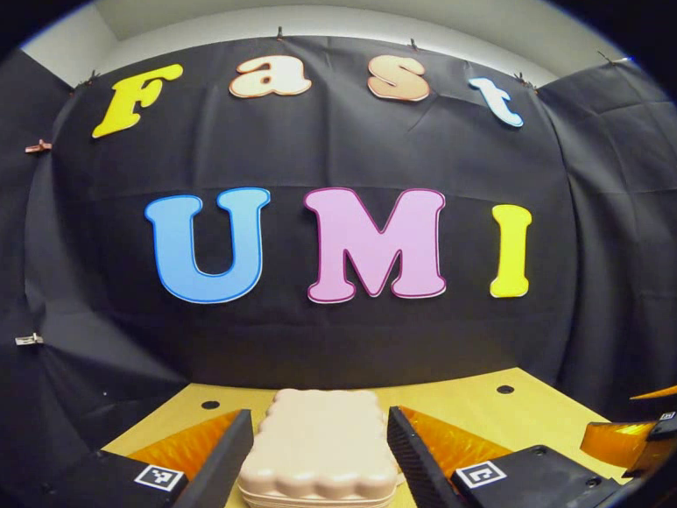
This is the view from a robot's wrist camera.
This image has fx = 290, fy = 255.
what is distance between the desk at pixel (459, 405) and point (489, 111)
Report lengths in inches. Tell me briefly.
Roughly 41 in.
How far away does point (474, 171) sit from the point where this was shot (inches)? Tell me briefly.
It's roughly 29 in from the lens.
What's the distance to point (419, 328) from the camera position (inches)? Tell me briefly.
Maybe 29 in.
